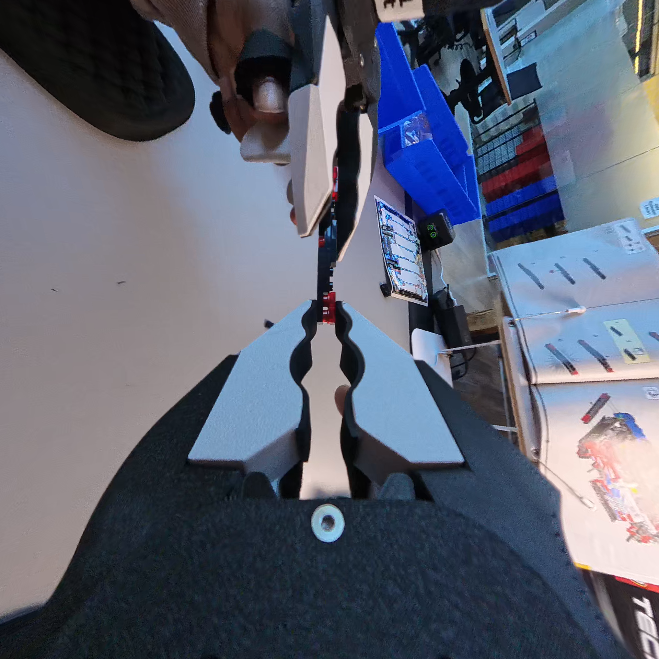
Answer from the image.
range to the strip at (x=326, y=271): 14.4 centimetres
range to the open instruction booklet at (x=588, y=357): 37.9 centimetres
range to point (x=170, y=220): 24.8 centimetres
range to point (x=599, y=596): 36.1 centimetres
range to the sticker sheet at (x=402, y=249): 56.1 centimetres
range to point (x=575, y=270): 42.4 centimetres
